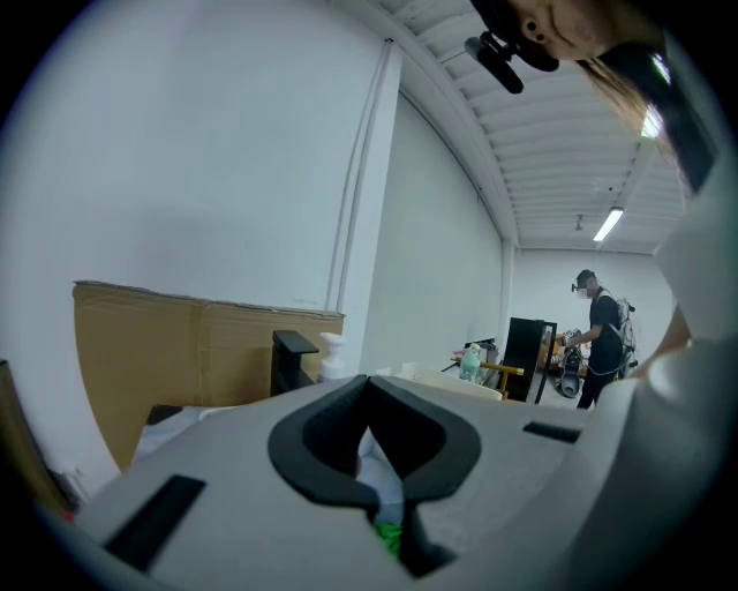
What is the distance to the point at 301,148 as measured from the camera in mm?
365

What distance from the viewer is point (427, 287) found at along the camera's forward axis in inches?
44.27

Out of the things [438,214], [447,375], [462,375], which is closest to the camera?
[447,375]

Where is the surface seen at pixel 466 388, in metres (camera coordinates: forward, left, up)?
(0.521, -0.346, -0.338)

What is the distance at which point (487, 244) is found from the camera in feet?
7.288

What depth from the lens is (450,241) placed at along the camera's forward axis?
1.326m

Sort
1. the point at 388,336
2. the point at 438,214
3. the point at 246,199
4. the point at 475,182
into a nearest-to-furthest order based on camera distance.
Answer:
the point at 246,199 → the point at 388,336 → the point at 438,214 → the point at 475,182

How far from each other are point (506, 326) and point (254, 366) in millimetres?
4116

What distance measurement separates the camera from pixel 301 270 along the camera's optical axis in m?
0.404

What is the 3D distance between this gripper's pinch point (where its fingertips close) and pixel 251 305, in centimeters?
32.2

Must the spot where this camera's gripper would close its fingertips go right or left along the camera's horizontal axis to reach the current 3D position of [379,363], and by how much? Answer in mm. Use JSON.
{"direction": "right", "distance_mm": 53}

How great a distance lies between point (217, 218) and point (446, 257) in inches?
54.53

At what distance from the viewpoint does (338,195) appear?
1.482ft

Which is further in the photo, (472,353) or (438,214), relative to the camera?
(438,214)

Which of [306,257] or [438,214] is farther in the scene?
[438,214]

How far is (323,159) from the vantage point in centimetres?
41.0

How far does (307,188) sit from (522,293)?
191.64 inches

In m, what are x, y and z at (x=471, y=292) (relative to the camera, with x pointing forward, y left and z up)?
(1.761, -1.137, 0.003)

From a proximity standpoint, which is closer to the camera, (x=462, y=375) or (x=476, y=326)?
(x=462, y=375)

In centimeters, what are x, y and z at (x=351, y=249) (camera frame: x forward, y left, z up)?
(45.8, 4.6, 11.6)

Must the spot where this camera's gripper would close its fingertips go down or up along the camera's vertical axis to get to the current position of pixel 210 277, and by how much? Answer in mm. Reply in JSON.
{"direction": "up", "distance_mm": 84}

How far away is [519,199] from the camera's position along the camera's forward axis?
2220mm

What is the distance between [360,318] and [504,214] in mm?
3366

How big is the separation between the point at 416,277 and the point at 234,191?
955 mm

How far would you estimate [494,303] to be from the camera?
270.7 centimetres

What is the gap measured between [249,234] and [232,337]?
21.5cm

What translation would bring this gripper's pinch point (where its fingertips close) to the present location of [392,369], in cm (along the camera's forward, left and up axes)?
(50.2, -8.3, -23.4)
